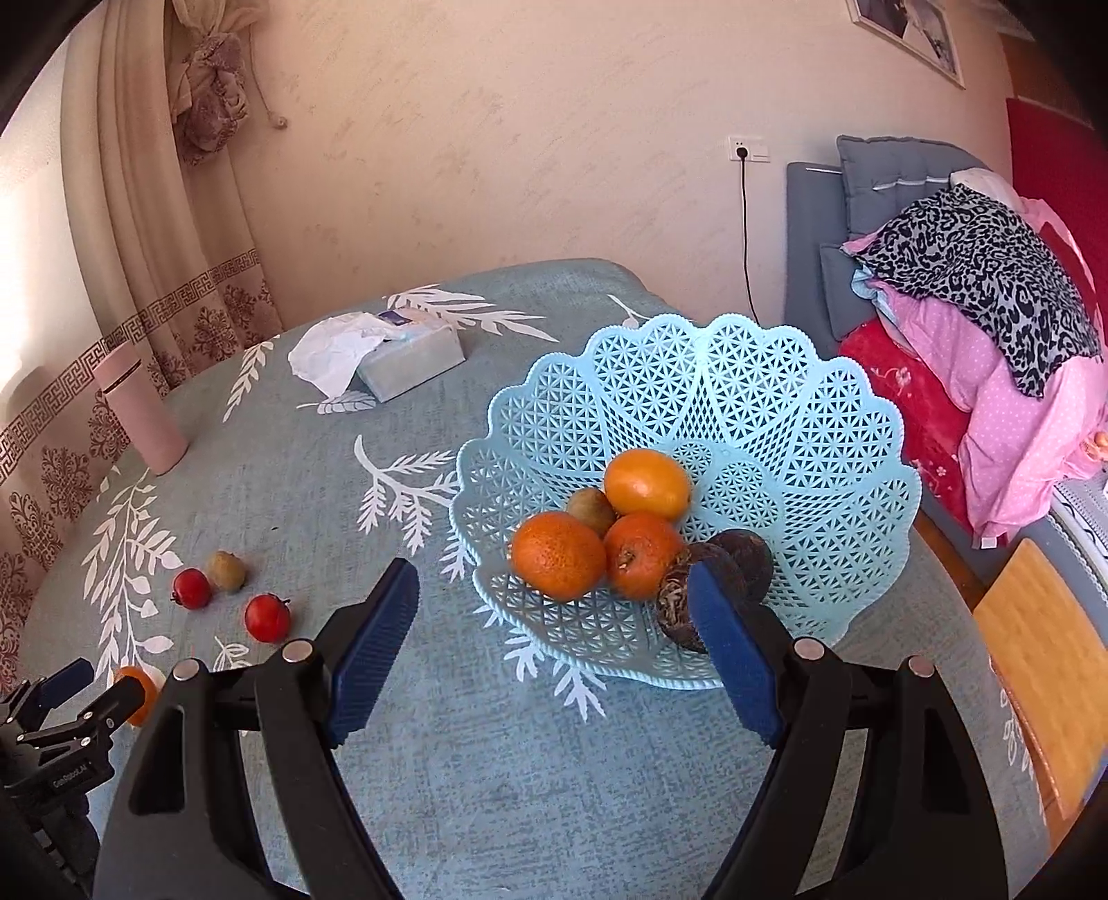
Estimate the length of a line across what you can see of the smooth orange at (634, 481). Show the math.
True span ≈ 4.2 cm
Edges: (604, 477), (691, 489)
Span in the image = √((691 − 604)² + (489 − 477)²) = 88 px
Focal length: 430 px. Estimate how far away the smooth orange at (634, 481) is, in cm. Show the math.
Distance = focal length × true span ÷ span in the image = 430 × 4.2 ÷ 88 = 20.5 cm
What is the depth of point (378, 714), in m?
0.16
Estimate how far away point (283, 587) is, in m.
0.22
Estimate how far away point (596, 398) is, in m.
0.26
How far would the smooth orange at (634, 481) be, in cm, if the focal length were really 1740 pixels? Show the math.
Distance = focal length × true span ÷ span in the image = 1740 × 4.2 ÷ 88 = 83.0 cm
